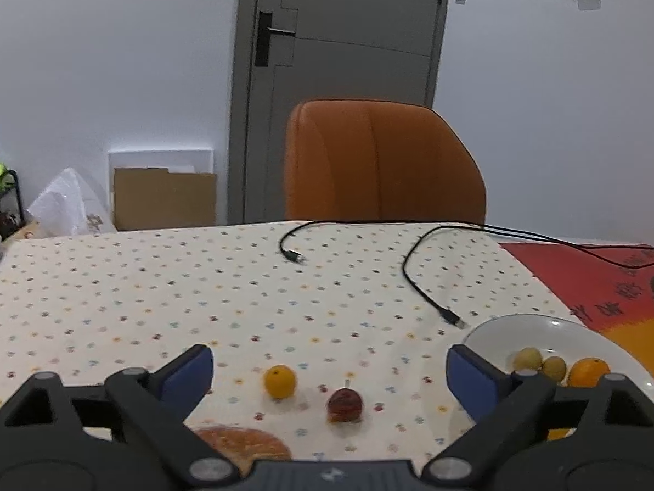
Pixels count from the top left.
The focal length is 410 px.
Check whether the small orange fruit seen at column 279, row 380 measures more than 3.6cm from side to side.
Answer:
no
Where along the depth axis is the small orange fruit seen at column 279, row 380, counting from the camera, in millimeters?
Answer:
The camera sees the small orange fruit seen at column 279, row 380 at a depth of 288mm.
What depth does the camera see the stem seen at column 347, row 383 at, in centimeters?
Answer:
The depth of the stem seen at column 347, row 383 is 31.2cm.
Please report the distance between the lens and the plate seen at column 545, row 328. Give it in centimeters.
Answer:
The plate seen at column 545, row 328 sits 35.1cm from the camera.
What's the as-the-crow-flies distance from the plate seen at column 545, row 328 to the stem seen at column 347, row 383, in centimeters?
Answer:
The real-world distance between the plate seen at column 545, row 328 and the stem seen at column 347, row 383 is approximately 20.0cm.
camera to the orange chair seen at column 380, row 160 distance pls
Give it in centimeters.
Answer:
From the lens, the orange chair seen at column 380, row 160 is about 76.5cm away.
